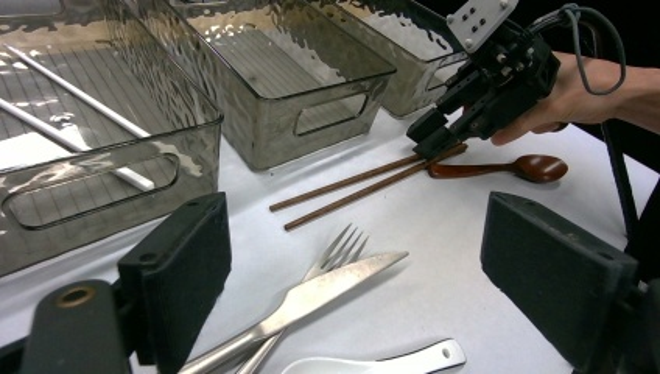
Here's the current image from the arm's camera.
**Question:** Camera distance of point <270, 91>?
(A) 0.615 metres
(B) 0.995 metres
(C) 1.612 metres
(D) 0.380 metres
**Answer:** (D) 0.380 metres

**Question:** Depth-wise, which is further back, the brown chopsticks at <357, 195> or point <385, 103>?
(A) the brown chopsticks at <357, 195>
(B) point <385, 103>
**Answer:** (B) point <385, 103>

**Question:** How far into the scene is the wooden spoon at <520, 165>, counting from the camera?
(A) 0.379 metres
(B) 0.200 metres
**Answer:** (A) 0.379 metres

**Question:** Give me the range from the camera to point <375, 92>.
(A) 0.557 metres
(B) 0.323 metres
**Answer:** (B) 0.323 metres

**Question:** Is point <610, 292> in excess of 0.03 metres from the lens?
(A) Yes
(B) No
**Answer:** (A) Yes

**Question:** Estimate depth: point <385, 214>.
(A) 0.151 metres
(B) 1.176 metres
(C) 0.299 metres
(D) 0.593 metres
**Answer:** (C) 0.299 metres

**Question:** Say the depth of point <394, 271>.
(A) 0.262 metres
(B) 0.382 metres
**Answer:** (A) 0.262 metres

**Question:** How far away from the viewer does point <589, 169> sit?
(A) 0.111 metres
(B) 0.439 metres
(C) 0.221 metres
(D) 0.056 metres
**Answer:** (B) 0.439 metres

